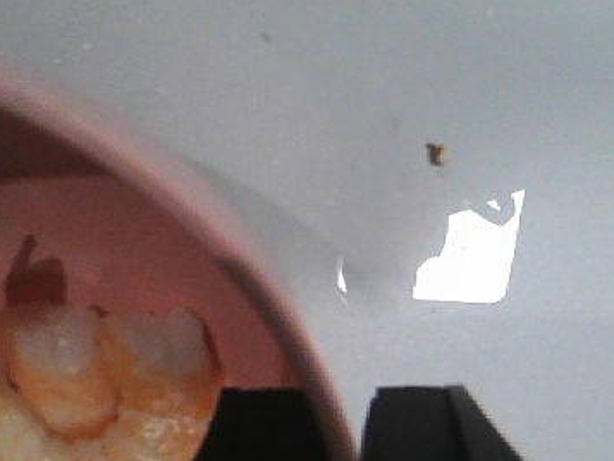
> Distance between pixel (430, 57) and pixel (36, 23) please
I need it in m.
0.065 m
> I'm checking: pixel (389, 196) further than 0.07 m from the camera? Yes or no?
Yes
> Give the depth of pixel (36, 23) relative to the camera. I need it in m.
0.140 m
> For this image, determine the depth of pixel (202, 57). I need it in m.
0.142 m
